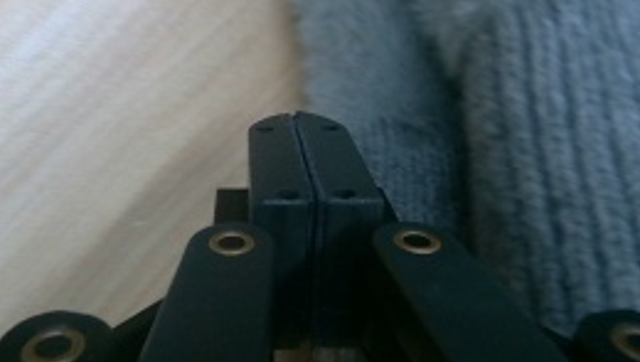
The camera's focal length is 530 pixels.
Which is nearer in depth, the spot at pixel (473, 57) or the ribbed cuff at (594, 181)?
ribbed cuff at (594, 181)
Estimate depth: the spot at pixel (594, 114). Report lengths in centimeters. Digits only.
10.5
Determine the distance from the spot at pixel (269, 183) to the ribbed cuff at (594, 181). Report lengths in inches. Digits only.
2.3
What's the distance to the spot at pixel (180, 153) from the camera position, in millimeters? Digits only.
120
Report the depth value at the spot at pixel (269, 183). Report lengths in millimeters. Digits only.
86
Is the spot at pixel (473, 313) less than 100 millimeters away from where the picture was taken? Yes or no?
yes
